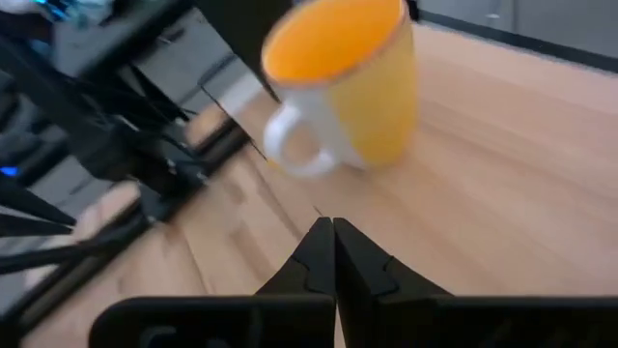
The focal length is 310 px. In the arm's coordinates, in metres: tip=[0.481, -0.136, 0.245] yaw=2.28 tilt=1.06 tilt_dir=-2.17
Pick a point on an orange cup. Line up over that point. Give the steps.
Orange cup: at (348, 77)
Where the gripper would land: (400, 305)
Gap right in the image ~ 0.010 m, ignoring height (the point only appears left of the landing spot because of the viewpoint)
Gap up in the image ~ 0.087 m
Image right, in the arm's axes = (cos(yaw), sin(yaw)) = (cos(2.28), sin(2.28)) = (-0.651, 0.759)
Image up, in the arm's axes = (-sin(yaw), cos(yaw)) = (-0.759, -0.651)
Move = gap right * image right + gap up * image up = 0.010 * (-0.651, 0.759) + 0.087 * (-0.759, -0.651) = (-0.073, -0.049) m
Goal = tip + move = (0.481, -0.136) + (-0.073, -0.049) = (0.408, -0.185) m
Distance to move = sqrt((-0.073)**2 + (-0.049)**2) = 0.088 m
Lined up already (within 0.02 m)? 0.088 >= 0.02, so no
